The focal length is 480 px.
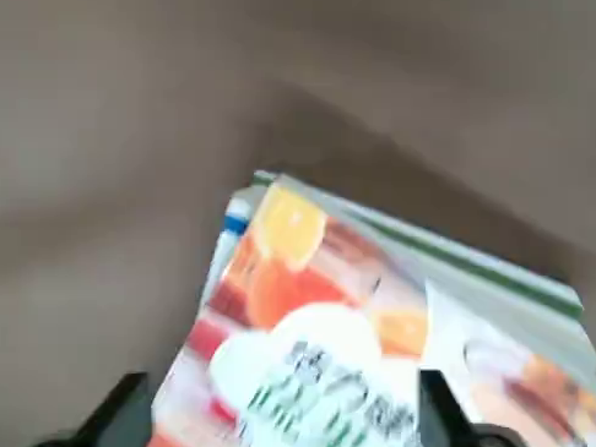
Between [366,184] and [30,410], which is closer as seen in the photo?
[366,184]

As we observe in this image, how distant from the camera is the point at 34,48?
28.8 centimetres

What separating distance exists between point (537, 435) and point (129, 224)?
0.798ft

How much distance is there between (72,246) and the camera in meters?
0.32

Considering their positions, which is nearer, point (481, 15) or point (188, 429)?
point (481, 15)

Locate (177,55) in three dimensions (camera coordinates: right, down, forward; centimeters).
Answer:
(-6.6, -9.3, 26.0)

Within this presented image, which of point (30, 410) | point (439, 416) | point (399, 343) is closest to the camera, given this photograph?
point (439, 416)

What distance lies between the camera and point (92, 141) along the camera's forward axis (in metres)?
0.29

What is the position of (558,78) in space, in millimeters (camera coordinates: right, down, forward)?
(117, -65, 205)

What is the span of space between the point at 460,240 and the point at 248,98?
13.3 cm

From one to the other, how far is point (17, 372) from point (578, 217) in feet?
1.27

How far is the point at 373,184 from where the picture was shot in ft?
0.80

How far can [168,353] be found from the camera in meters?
0.31

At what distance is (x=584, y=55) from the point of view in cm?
20.0

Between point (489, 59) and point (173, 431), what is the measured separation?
0.793 feet

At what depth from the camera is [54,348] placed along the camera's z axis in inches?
13.59

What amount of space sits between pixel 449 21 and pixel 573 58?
57 millimetres

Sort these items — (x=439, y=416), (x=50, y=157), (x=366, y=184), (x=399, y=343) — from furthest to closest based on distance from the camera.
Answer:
(x=50, y=157) → (x=366, y=184) → (x=399, y=343) → (x=439, y=416)

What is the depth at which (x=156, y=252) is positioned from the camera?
29.7 centimetres

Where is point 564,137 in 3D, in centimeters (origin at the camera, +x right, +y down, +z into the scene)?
(12.2, -3.9, 21.0)

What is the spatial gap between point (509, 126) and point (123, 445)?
19.9cm

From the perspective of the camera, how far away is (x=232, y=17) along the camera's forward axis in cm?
24.5

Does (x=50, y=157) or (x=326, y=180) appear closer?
(x=326, y=180)
